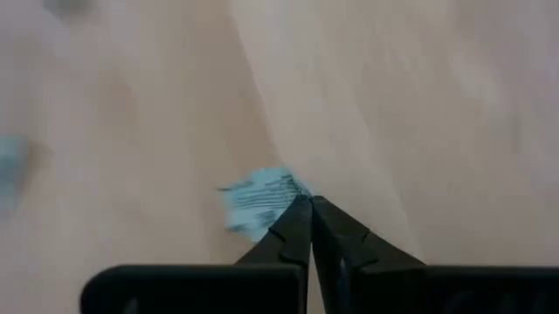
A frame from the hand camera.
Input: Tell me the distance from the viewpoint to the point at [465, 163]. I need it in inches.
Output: 5.6
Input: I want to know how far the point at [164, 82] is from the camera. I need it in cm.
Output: 18.8
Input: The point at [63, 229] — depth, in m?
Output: 0.174
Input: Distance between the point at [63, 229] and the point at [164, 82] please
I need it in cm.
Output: 11.2
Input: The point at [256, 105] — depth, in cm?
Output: 17.1
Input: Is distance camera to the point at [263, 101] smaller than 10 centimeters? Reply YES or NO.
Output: NO
